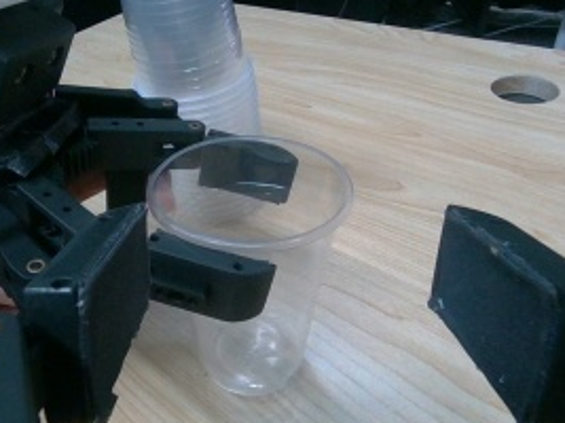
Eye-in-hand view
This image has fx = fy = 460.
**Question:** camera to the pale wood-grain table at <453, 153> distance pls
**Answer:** 33.7 centimetres

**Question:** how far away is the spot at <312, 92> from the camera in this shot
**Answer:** 42.5 centimetres

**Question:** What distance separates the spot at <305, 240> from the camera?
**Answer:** 14.5 centimetres

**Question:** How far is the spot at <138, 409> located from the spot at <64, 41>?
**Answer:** 16.1 centimetres

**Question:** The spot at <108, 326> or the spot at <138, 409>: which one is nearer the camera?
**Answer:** The spot at <108, 326>

